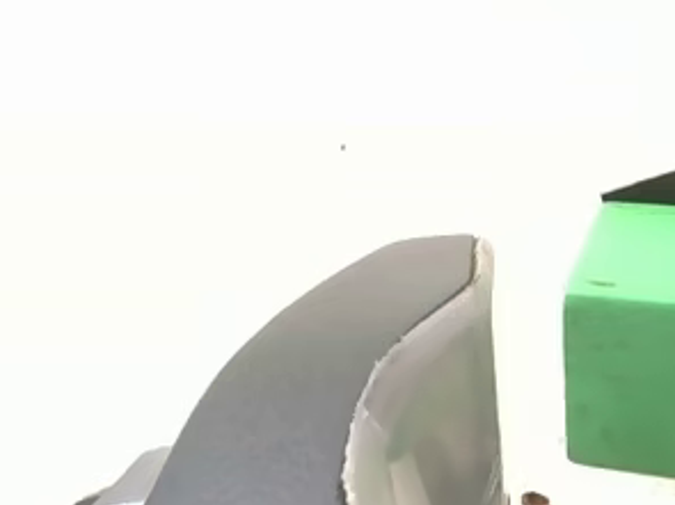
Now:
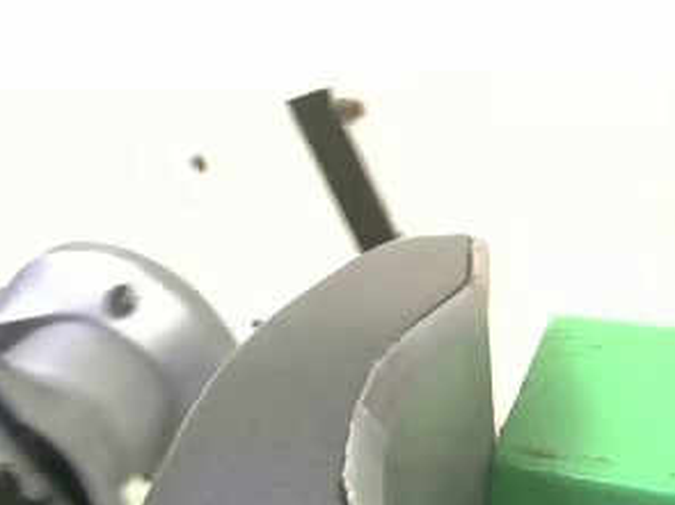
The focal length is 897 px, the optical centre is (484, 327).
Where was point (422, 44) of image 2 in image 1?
out of view
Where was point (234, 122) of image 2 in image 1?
[524, 223]
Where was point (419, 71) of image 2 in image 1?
out of view
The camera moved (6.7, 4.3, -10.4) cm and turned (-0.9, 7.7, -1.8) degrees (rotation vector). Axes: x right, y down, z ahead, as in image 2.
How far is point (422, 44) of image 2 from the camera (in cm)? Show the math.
Match in image 1: out of view, so can't triangulate
Estimated depth ≈ 27.4 cm
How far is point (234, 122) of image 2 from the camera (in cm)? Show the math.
Match in image 1: (524, 223)
Lens distortion: small
Without the rotation = (524, 223) rotated by (0.9, -7.7, 1.8) degrees = (407, 208)
Disparity in x = 407 - 234 = 173 px
Pixels from centre = 407 - 484 = -77 px
Depth = (focal length * move right - pixels from centre * move ahead) / disparity = (897 * 6.7 - (-77) * (-10.4)) / 173 = (6009.9 - 800.8) / 173 = 5209.1 / 173 = 30.1 cm
